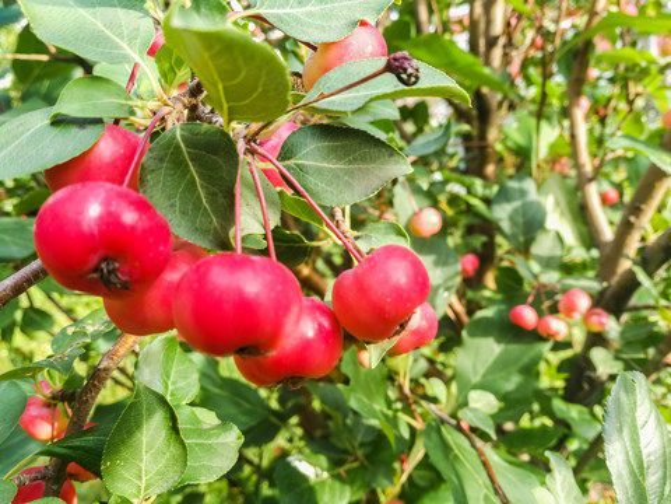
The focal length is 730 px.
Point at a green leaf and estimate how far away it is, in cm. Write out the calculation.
Location: (379, 86)
Edges: (311, 90), (463, 90)
Size in the image = 463 - 311 = 152 px
Physical size ~ 3.6 cm
Distance from the camera = focal length * physical size / size in the image = 730 * 3.6 / 152 = 17.3 cm
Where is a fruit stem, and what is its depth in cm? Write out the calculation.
Location: (308, 199)
Edges: (253, 144), (362, 259)
Size in the image = sqrt((362 - 253)**2 + (259 - 144)**2) = 158 px
Physical size ~ 3.9 cm
Distance from the camera = focal length * physical size / size in the image = 730 * 3.9 / 158 = 18.0 cm
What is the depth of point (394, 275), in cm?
17.6
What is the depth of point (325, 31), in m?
0.187
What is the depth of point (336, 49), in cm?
20.1
